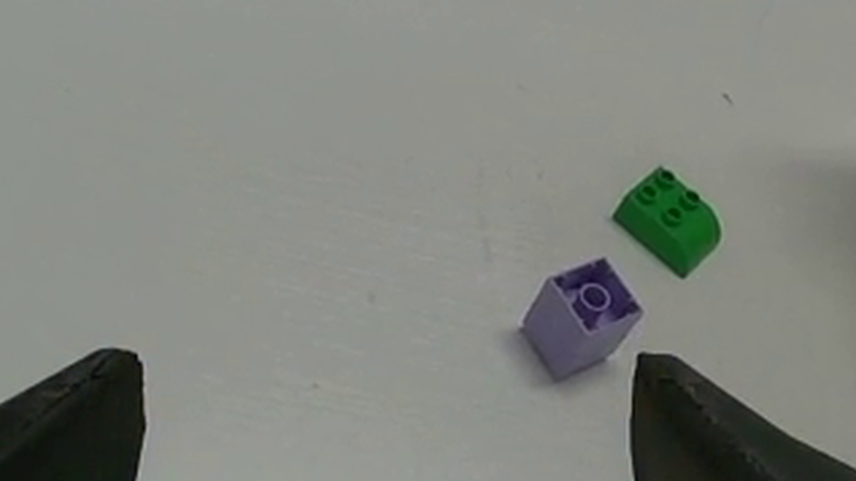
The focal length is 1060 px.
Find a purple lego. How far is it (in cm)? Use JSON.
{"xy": [581, 314], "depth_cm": 45.0}
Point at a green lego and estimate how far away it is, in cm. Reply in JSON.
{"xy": [671, 220], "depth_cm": 51.5}
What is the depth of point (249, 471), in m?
0.417
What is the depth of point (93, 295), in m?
0.445
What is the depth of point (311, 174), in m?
0.507
